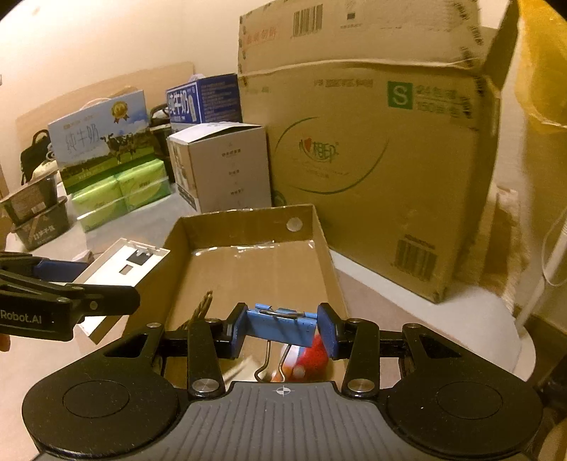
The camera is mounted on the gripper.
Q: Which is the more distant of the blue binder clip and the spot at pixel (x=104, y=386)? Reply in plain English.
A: The blue binder clip, it's more distant.
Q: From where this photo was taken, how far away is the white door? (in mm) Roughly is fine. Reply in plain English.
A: I can't spot any white door.
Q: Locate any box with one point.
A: (x=247, y=220)
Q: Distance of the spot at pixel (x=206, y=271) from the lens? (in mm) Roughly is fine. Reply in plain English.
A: The depth is 383 millimeters.
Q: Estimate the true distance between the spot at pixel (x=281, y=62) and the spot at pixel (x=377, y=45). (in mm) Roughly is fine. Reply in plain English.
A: About 159 millimeters apart.
